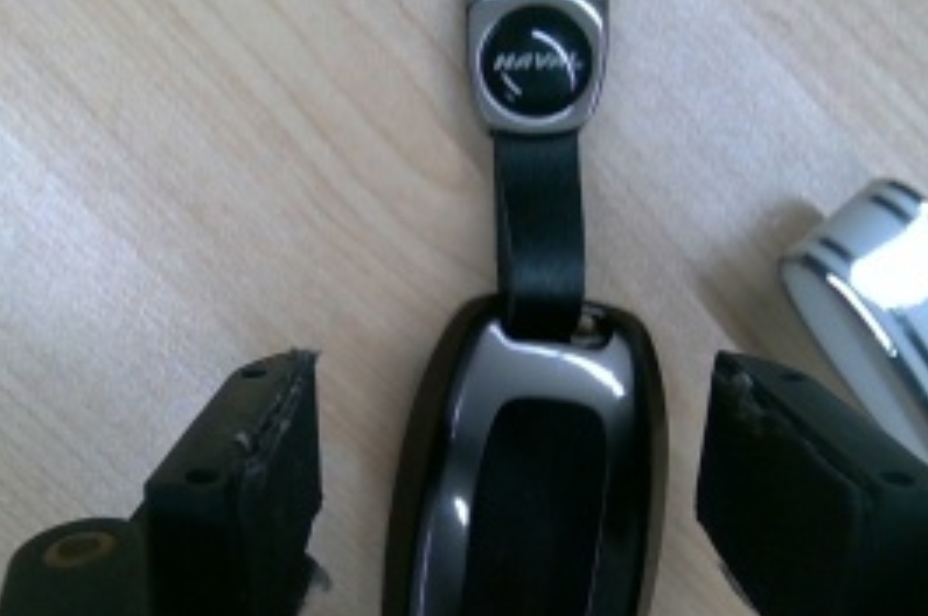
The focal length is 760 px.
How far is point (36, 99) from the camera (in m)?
0.115
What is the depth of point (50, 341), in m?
0.120
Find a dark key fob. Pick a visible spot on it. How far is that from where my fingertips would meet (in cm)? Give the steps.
Where the fingertips would meet: at (510, 425), depth ≈ 11.2 cm
Dark key fob: at (527, 512), depth ≈ 10.9 cm
Forward = object depth - fingertip depth = 10.9 - 11.2 = -0.3 cm
Right of the fingertips ≈ 0.2 cm
Down from the fingertips ≈ 1.2 cm
Straight-line distance = sqrt(forward^2 + right^2 + down^2) = sqrt((-0.3)^2 + 0.2^2 + 1.2^2) = 1.3 cm
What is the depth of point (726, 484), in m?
0.094
